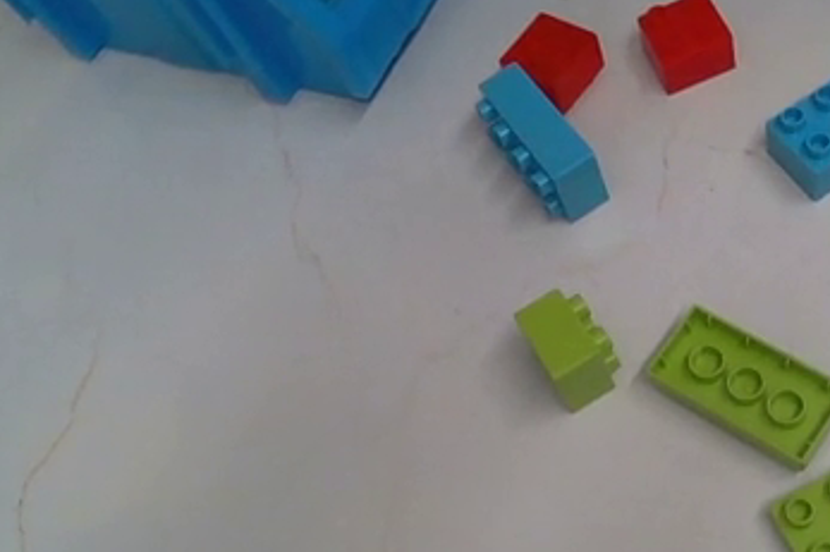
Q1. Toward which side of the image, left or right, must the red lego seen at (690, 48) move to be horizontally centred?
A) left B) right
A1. A

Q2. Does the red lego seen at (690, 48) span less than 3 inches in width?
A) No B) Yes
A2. B

